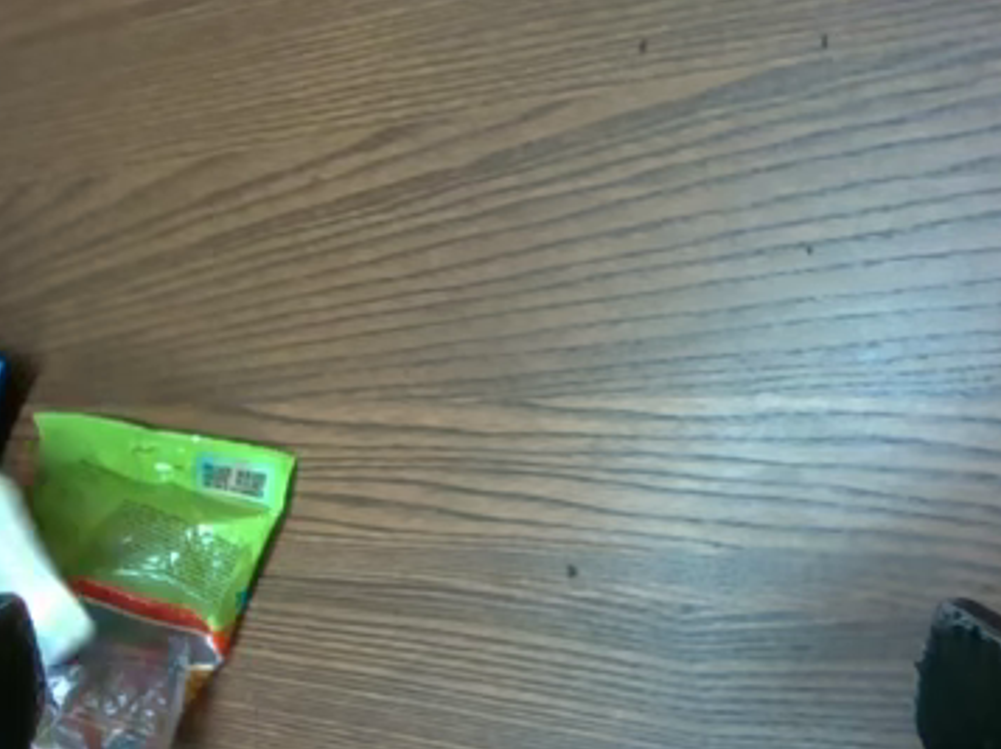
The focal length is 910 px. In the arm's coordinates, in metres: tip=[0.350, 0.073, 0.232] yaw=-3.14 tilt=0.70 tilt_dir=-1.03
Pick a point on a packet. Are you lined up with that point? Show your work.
Packet: at (155, 503)
Where the gripper would land if it went straight down: (750, 515)
Gap right in the picture ≈ -0.252 m
Gap up in the picture ≈ -0.002 m
Picture right, in the arm's axes = (cos(yaw), sin(yaw)) = (cos(-3.14), sin(-3.14)) = (-1.000, -0.002)
Picture up, in the arm's axes = (-sin(yaw), cos(yaw)) = (0.002, -1.000)
Move = gap right × picture right + gap up × picture up = -0.252 × (-1.000, -0.002) + (-0.002) × (0.002, -1.000) = (0.252, 0.003) m
New position = tip + move = (0.350, 0.073) + (0.252, 0.003) = (0.602, 0.076) m
Distance to move = √(0.252² + 0.003²) = 0.252 m
Lined up (within 0.02 m)? 0.252 ≥ 0.02, so no
